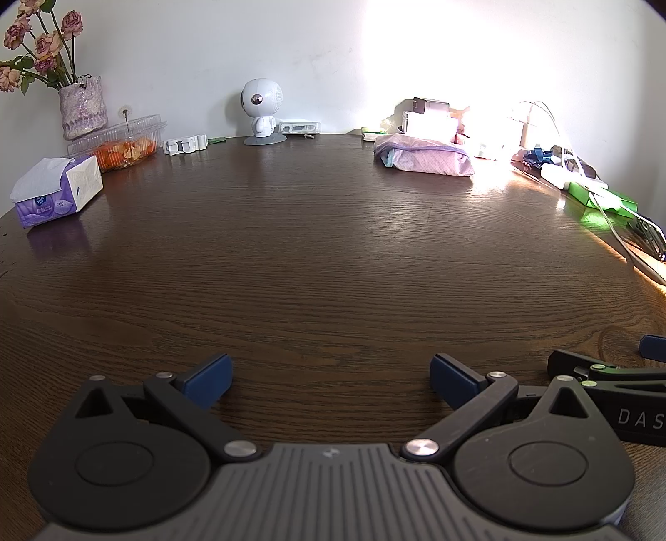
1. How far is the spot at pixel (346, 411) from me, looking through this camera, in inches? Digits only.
5.5
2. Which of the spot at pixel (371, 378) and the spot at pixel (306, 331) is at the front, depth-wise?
spot at pixel (371, 378)
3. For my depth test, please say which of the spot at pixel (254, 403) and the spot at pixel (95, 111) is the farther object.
spot at pixel (95, 111)
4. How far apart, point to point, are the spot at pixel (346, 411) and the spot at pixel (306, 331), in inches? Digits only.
2.3
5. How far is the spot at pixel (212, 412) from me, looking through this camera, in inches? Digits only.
5.3
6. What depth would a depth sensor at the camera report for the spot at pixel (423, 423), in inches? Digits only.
5.2
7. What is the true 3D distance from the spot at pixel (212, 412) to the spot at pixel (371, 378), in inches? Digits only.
3.2
